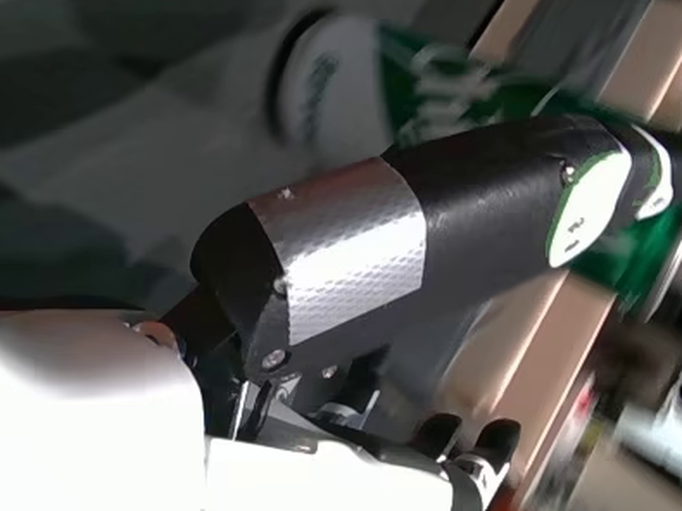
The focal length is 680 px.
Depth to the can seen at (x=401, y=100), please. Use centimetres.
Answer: Approximately 19.3 centimetres
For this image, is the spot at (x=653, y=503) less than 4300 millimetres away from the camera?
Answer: Yep
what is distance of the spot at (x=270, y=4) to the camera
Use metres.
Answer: Approximately 0.198 metres
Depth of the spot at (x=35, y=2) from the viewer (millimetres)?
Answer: Approximately 141 millimetres
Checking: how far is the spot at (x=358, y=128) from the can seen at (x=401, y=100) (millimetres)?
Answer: Approximately 16 millimetres
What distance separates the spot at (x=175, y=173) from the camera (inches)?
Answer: Approximately 7.8 inches
